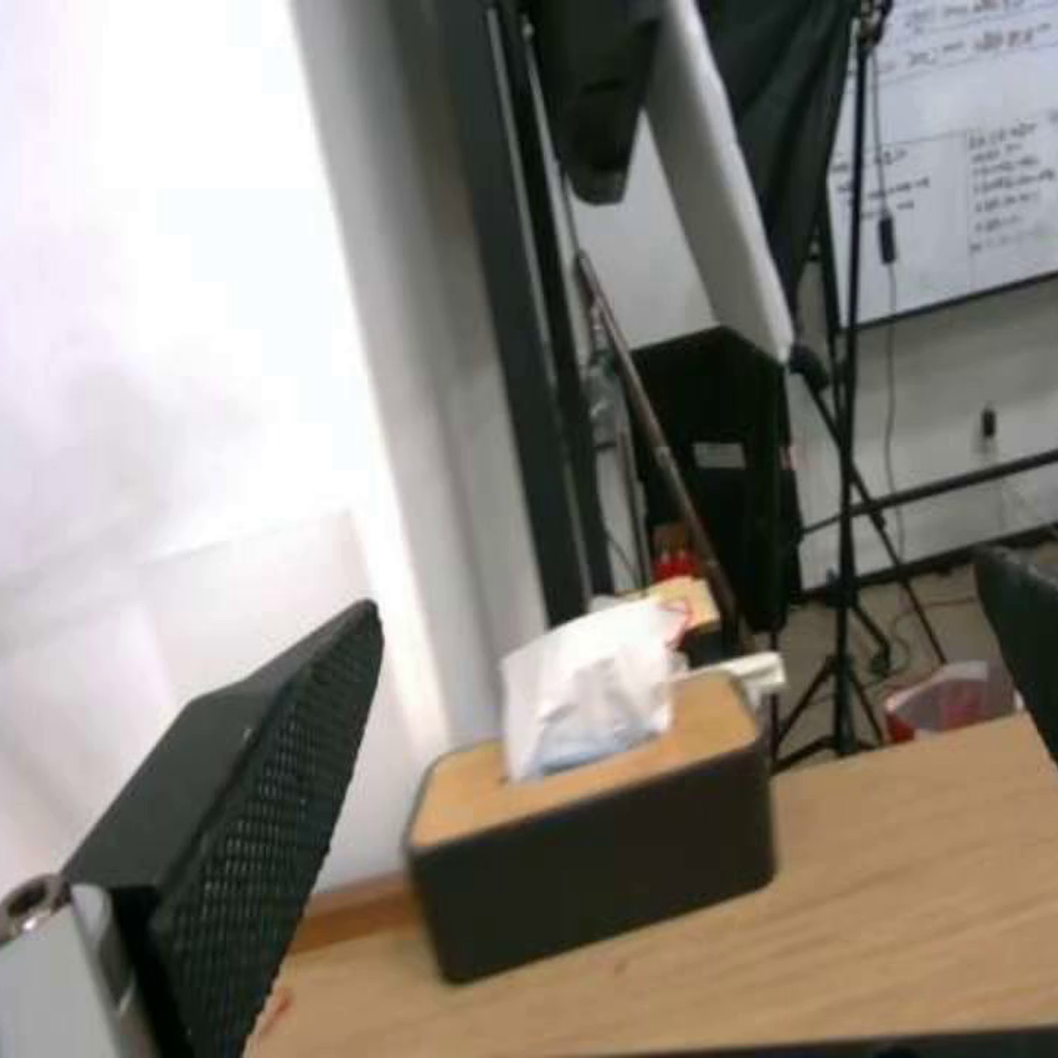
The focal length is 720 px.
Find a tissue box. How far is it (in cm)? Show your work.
Location: (591, 839)
Endpoints: (412, 885), (769, 767)
Span in pixels = √((769 - 412)² + (885 - 767)²) = 376 px
Real span ≈ 23.8 cm
Depth = focal length × real span / span in pixels = 720 × 23.8 / 376 = 45.6 cm
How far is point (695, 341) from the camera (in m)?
2.391
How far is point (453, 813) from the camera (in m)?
0.475
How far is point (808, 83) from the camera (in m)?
1.021
